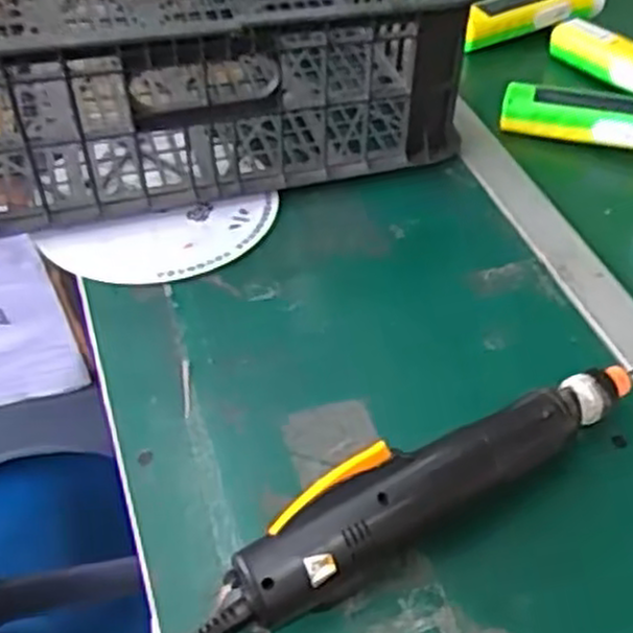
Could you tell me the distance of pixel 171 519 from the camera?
42.8 centimetres

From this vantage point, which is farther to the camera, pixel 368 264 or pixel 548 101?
pixel 548 101

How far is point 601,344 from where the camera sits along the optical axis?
0.503 m

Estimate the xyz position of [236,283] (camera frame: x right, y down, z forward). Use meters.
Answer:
(-0.051, -0.022, 0.548)

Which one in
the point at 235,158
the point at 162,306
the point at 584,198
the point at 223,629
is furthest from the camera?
the point at 584,198

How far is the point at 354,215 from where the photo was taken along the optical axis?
588mm

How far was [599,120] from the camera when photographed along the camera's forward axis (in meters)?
0.658

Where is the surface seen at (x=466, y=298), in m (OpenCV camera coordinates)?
(0.102, -0.013, 0.541)

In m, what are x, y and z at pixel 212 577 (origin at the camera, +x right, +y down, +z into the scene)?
(-0.049, 0.126, 0.406)

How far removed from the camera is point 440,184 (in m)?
0.613

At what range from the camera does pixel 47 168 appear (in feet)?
1.981

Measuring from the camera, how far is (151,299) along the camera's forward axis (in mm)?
533

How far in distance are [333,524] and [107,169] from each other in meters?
0.348

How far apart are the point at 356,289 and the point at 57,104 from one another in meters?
0.300

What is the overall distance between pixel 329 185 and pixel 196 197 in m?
0.096

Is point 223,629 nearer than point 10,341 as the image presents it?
Yes

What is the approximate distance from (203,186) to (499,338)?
0.796 ft

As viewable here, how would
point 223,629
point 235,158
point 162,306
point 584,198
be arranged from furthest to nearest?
point 584,198 → point 235,158 → point 162,306 → point 223,629

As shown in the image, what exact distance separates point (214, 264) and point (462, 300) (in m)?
0.167

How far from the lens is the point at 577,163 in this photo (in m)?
0.689

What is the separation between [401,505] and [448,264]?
8.51 inches

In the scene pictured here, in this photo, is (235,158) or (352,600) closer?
(352,600)

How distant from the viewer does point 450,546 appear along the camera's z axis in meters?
0.404
